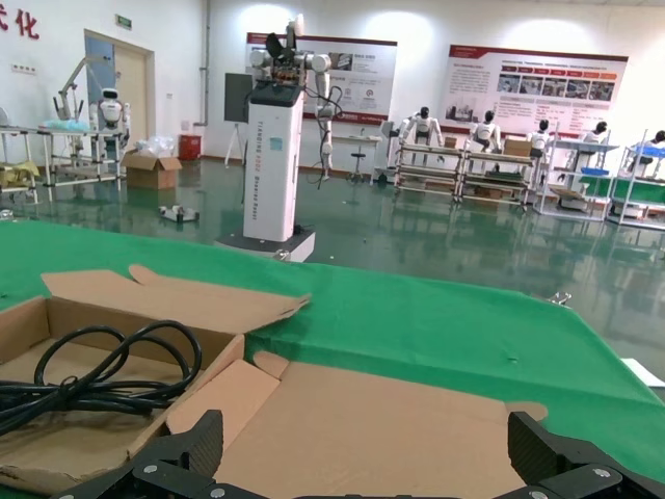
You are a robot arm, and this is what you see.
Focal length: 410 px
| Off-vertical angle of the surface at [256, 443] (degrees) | 78 |
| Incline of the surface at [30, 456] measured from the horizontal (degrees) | 2 |
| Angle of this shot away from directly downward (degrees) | 72 |
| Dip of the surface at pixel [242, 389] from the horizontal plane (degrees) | 35 |
